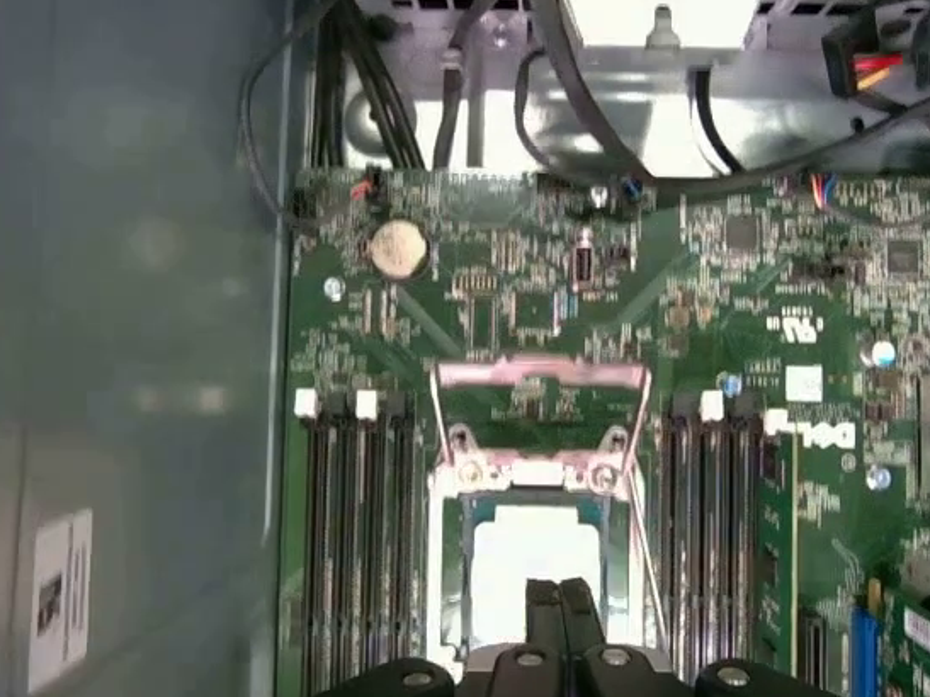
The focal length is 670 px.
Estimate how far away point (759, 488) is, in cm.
22.9
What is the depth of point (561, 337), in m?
0.241
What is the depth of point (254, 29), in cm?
21.4
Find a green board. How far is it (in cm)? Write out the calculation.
Location: (754, 293)
Endpoints: (669, 649), (681, 207)
Size in pixels = sqrt((681 - 669)^2 + (649 - 207)^2) = 442 px
True size ≈ 15.6 cm
Depth = focal length * true size / size in pixels = 670 * 15.6 / 442 = 23.6 cm
